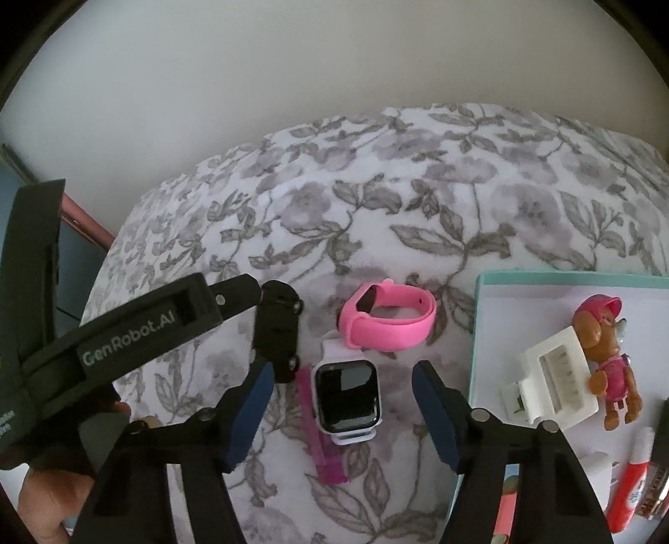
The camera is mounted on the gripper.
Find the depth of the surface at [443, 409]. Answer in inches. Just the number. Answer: 2.8
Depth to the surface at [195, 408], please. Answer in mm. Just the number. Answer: 192
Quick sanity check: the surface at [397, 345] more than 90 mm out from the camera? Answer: yes
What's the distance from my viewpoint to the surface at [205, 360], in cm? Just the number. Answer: 21.3
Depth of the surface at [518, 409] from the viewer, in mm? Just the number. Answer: 102
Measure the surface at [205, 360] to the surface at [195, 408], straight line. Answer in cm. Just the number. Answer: 4.7
